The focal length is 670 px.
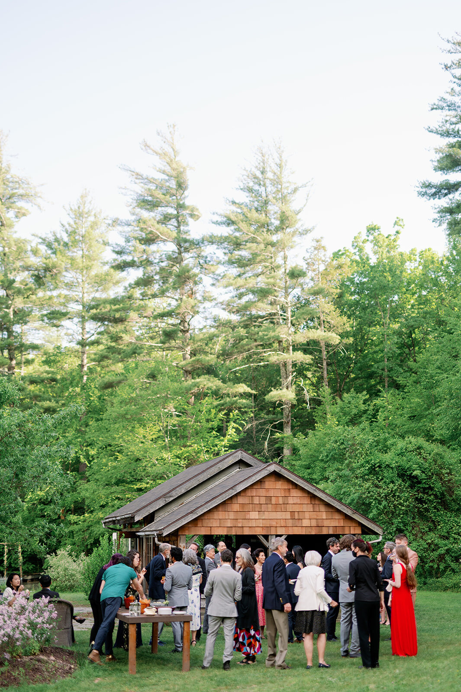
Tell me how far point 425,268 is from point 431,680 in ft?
113

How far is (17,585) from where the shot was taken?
1108 cm

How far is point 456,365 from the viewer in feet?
81.8

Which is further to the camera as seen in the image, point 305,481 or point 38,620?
point 305,481

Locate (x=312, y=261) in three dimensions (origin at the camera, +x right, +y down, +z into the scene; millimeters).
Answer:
(4631, -4766, 37938)

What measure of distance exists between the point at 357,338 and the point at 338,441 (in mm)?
12610

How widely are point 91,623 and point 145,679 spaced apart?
21.8 ft

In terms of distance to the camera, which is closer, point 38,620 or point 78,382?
point 38,620

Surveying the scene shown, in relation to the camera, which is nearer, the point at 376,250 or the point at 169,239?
the point at 169,239

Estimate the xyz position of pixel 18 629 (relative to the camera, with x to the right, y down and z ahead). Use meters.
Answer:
(-2.82, 3.76, 8.90)

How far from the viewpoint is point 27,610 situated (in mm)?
9273

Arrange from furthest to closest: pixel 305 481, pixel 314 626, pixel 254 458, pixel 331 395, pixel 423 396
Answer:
1. pixel 331 395
2. pixel 423 396
3. pixel 254 458
4. pixel 305 481
5. pixel 314 626

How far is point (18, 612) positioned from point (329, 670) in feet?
14.1

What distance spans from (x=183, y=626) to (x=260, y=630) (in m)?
2.72

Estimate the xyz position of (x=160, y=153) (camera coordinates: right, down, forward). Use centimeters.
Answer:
(-377, -1044, 3628)

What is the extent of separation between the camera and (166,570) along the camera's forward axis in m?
10.4

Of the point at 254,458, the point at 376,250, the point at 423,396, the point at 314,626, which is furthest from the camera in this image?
the point at 376,250

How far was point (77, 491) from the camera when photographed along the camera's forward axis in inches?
1309

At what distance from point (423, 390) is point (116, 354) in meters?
15.5

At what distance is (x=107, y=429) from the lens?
105 ft

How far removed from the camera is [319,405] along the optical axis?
3731cm

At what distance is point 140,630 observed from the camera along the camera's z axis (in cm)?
1177

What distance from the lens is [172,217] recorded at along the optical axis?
119 feet
